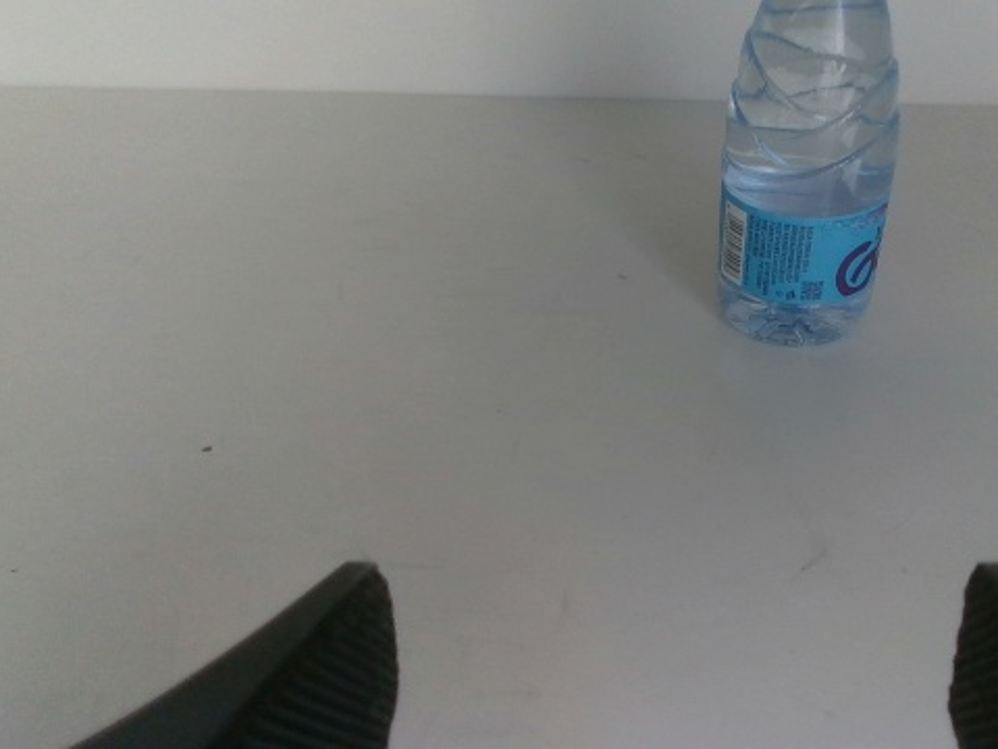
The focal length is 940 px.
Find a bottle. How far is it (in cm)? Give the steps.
Location: (811, 107)
Endpoints: (722, 168), (892, 174)
Size in pixels = √((892 − 722)² + (174 − 168)²) = 170 px
True size ≈ 6.4 cm
Distance = focal length × true size / size in pixels = 940 × 6.4 / 170 = 35.4 cm
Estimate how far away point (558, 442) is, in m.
0.350
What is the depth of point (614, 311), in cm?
42.0
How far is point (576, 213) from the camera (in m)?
0.493
